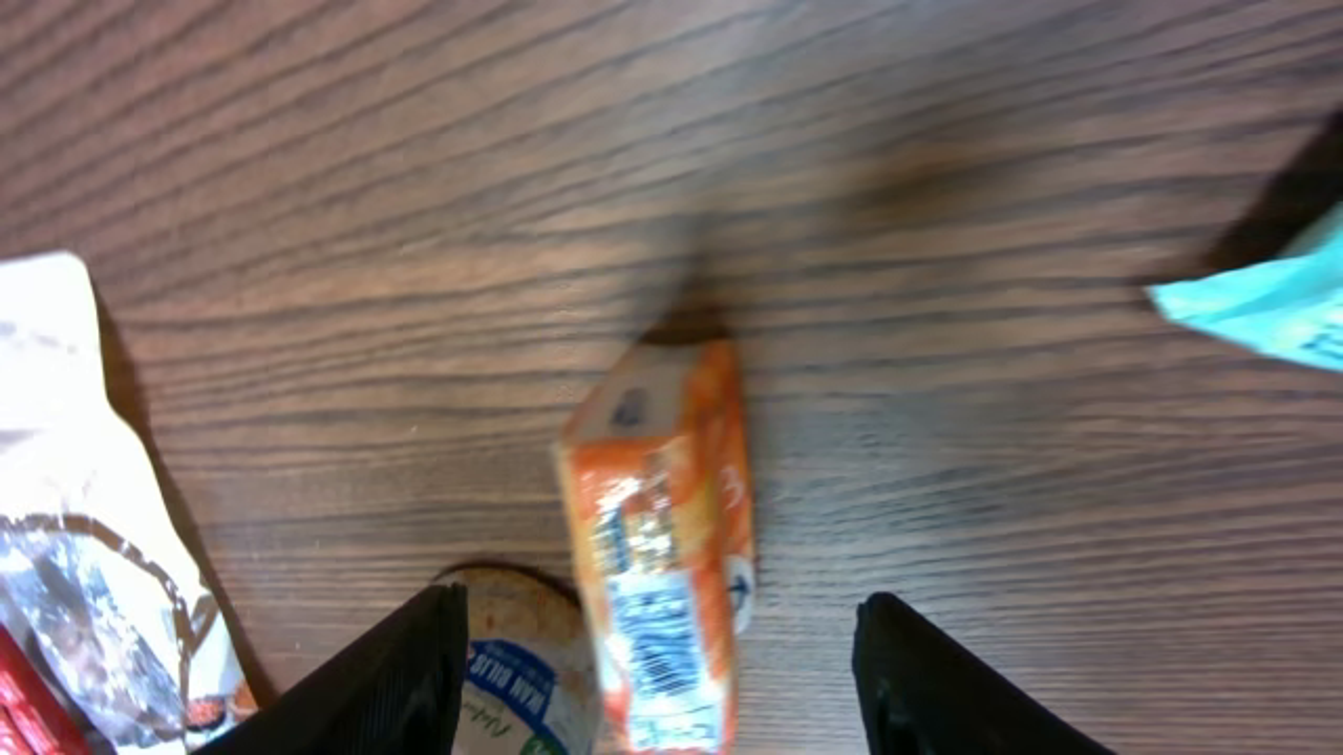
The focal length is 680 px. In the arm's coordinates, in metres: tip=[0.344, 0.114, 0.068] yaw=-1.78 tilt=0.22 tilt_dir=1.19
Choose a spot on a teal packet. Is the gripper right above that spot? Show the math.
Teal packet: pixel (1266, 305)
Spot straight below the gripper: (697, 519)
Gap right in the image: about 0.089 m
Gap up in the image: about 0.036 m
Image right, in the arm's axes = (cos(yaw), sin(yaw)) = (cos(-1.78), sin(-1.78)) = (-0.208, -0.978)
Image up, in the arm's axes = (-sin(yaw), cos(yaw)) = (0.978, -0.208)
Move = gap right * image right + gap up * image up = 0.089 * (-0.208, -0.978) + 0.036 * (0.978, -0.208) = (0.017, -0.095) m
Target = tip + move = (0.344, 0.114) + (0.017, -0.095) = (0.361, 0.019) m
Length of the move = sqrt(0.017^2 + (-0.095)^2) = 0.097 m
Lined up (within 0.02 m)? 0.097 >= 0.02, so no
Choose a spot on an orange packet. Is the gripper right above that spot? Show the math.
Orange packet: pixel (651, 454)
Spot straight below the gripper: (697, 519)
Gap right in the image: about -0.008 m
Gap up in the image: about 0.013 m
Image right, in the arm's axes = (cos(yaw), sin(yaw)) = (cos(-1.78), sin(-1.78)) = (-0.208, -0.978)
Image up, in the arm's axes = (-sin(yaw), cos(yaw)) = (0.978, -0.208)
Move = gap right * image right + gap up * image up = -0.008 * (-0.208, -0.978) + 0.013 * (0.978, -0.208) = (0.014, 0.005) m
Target = tip + move = (0.344, 0.114) + (0.014, 0.005) = (0.358, 0.119) m
Length of the move = sqrt(0.014^2 + 0.005^2) = 0.015 m
Lined up (within 0.02 m)? 0.015 < 0.02, so yes
